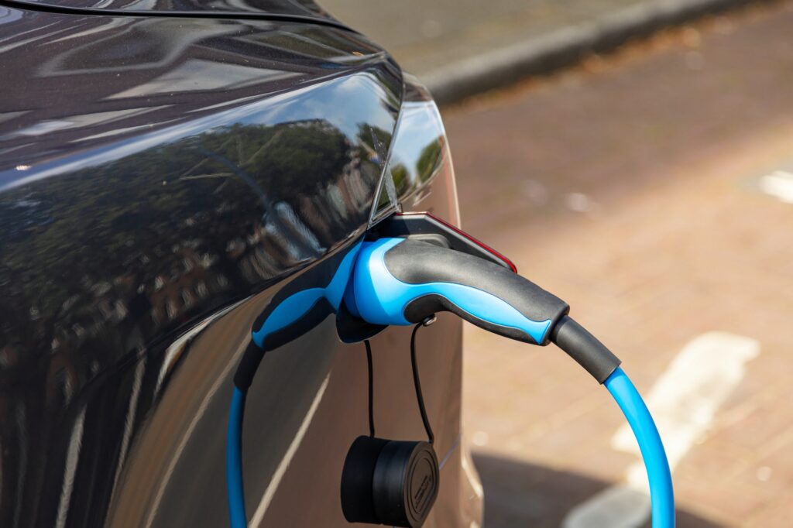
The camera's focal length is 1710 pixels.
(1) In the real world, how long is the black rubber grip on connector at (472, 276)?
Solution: approx. 0.14 meters
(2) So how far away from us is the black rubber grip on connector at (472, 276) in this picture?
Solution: approx. 1.23 meters
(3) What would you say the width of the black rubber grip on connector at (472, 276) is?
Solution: approx. 0.04 meters
